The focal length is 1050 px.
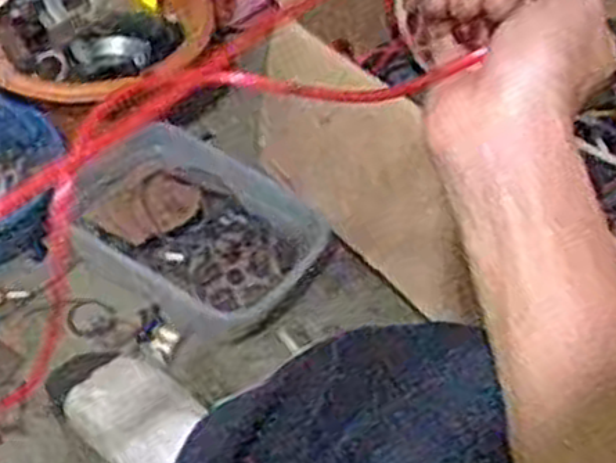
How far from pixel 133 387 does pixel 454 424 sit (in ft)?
1.533

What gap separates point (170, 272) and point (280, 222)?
11.9 centimetres

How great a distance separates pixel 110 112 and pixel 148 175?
0.097 m

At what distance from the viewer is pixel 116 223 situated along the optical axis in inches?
40.52

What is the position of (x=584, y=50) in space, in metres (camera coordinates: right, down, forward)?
(0.116, -0.076, 0.457)

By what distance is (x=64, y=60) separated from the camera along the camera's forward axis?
989mm

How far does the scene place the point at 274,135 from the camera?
40.94 inches

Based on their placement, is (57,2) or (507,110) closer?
(507,110)

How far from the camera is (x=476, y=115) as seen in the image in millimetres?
452

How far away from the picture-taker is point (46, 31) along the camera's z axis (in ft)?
3.322

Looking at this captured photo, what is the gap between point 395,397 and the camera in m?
0.497

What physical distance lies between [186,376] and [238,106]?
0.925ft

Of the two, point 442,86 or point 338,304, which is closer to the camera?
point 442,86

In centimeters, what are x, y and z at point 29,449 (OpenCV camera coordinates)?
(-24.3, 19.1, 89.9)

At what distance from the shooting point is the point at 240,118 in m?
1.067

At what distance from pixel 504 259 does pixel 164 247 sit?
62.6 cm

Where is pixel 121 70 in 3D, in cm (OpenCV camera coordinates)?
(-17.7, -15.3, 97.9)

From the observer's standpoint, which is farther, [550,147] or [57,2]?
[57,2]

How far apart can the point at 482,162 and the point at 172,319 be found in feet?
1.904

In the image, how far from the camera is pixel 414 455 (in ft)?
1.559

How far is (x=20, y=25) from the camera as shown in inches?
39.93
